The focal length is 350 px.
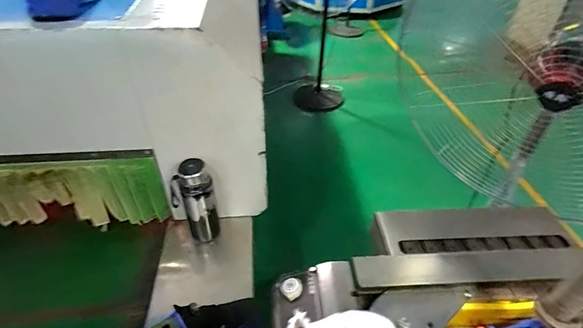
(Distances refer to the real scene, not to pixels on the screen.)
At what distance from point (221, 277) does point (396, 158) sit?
172.9 cm

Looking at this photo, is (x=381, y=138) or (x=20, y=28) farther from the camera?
(x=381, y=138)

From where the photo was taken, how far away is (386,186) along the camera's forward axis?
8.013 feet

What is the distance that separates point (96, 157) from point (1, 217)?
1.156 ft

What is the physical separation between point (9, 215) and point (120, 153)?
14.97 inches

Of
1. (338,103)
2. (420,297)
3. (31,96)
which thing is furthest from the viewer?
(338,103)

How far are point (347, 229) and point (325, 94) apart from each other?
1.091 meters

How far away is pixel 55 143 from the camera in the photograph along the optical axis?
0.899 meters

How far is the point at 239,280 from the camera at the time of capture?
0.973m

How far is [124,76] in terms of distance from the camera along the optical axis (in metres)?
0.748

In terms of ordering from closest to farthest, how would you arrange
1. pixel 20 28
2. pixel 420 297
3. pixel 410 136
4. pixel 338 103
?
pixel 420 297
pixel 20 28
pixel 410 136
pixel 338 103

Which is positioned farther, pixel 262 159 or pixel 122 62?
pixel 262 159

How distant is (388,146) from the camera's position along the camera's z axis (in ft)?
7.927

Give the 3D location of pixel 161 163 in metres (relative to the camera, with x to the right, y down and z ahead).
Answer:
(-0.330, -0.001, 0.891)

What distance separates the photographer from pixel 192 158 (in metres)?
0.873

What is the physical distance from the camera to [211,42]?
76.3 cm

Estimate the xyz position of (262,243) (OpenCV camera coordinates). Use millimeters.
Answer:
(-201, 555, 2461)

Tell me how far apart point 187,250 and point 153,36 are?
1.847 ft

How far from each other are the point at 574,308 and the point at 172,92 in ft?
2.624

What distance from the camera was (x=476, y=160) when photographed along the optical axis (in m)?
1.077

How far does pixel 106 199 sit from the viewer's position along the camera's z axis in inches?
37.09

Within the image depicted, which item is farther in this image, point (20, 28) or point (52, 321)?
point (52, 321)

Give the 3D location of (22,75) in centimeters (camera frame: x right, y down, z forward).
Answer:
(-57.1, -18.7, 74.4)
